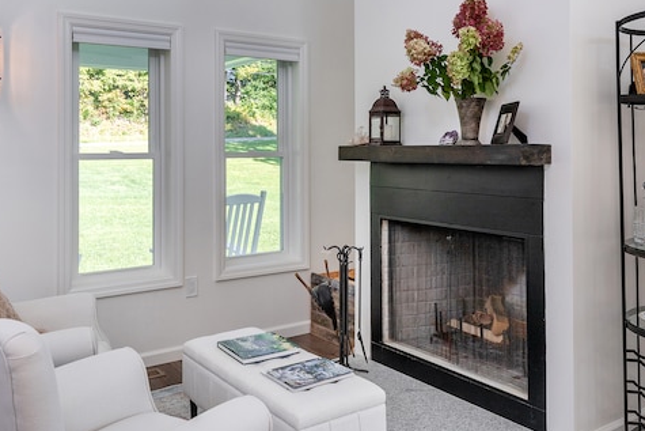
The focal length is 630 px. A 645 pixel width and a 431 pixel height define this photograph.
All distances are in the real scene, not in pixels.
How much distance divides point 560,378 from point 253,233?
7.72 ft

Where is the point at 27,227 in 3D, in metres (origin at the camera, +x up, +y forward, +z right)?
(-0.07, 3.38, -1.59)

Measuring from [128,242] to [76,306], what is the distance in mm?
897

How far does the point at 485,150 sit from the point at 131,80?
2258 millimetres

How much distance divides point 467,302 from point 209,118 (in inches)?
76.3

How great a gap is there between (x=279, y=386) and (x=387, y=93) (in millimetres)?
1723

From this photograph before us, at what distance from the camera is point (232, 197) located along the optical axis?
168 inches

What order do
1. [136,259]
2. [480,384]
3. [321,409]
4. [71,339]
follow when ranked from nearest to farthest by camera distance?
[321,409] → [71,339] → [480,384] → [136,259]

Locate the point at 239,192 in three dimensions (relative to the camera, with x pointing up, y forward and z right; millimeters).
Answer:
(158, 4286, -566)

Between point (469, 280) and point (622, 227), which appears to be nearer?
point (622, 227)

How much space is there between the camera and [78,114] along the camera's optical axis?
364 cm

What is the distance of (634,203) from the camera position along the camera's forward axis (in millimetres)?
2753

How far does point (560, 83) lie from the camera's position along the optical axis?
253 cm

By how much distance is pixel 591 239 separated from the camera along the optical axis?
260cm

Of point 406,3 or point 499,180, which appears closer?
point 499,180

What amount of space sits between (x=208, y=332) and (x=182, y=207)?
2.70ft

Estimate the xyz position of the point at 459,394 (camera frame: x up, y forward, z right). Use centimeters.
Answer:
(-86, 302, 66)

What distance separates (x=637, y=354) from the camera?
249 centimetres

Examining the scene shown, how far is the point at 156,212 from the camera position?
3.91 m

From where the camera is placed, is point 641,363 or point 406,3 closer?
point 641,363

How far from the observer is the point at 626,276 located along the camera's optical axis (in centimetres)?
279

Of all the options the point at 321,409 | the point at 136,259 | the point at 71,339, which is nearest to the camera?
the point at 321,409

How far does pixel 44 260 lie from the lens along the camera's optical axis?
3.44 meters
